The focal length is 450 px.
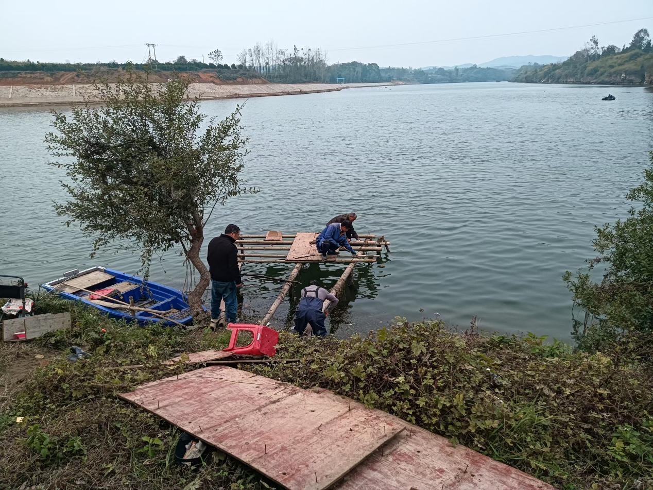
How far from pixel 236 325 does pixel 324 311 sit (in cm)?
232

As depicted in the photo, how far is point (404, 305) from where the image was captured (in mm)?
12484

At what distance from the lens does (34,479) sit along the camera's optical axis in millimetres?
4410

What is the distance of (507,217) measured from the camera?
1888 cm

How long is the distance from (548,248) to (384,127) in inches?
1486

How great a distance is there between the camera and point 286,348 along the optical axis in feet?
23.8

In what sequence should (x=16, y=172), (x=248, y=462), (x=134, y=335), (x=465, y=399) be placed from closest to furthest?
1. (x=248, y=462)
2. (x=465, y=399)
3. (x=134, y=335)
4. (x=16, y=172)

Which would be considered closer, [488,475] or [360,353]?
[488,475]

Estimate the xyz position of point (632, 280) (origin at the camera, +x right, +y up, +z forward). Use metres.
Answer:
(6.39, -0.74, 9.50)

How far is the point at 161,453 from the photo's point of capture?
4.75 metres

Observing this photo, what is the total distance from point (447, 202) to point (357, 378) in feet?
55.8

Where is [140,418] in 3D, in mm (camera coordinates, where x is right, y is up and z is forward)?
(-2101, -1959, 5125)

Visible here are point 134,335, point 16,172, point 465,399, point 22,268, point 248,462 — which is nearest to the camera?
point 248,462

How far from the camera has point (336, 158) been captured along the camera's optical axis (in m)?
33.8

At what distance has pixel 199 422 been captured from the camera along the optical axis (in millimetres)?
4922

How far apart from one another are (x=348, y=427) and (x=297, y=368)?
1.67 metres

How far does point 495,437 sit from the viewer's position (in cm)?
491

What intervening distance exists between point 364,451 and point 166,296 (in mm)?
8754

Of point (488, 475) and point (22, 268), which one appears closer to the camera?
point (488, 475)

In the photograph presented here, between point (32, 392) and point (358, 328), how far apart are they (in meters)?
7.19

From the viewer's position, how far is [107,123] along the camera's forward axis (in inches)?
400

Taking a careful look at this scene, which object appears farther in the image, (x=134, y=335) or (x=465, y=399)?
(x=134, y=335)

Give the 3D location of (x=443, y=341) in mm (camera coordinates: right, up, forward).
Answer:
(1483, -1231, 5773)
